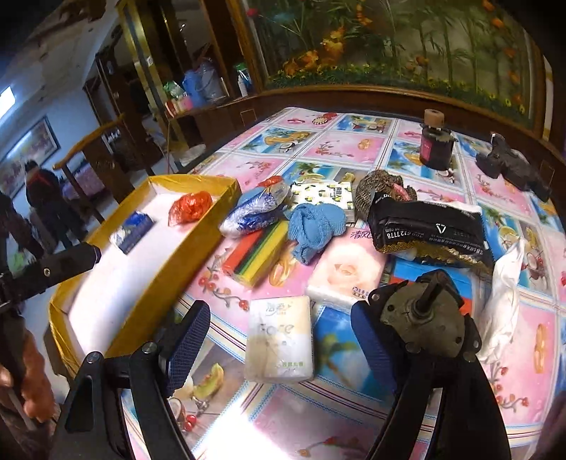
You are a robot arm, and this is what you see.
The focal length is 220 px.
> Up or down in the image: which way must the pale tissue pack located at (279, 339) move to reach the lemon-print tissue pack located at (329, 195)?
up
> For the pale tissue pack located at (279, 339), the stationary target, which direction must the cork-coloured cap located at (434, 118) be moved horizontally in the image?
left
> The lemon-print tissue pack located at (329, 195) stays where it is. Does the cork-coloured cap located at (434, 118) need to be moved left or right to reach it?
left
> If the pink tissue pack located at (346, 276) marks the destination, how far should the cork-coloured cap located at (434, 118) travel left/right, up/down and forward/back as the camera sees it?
17.7 cm to the left, then 21.1 cm down, then 5.8 cm back
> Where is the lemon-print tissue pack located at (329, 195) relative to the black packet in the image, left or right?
left
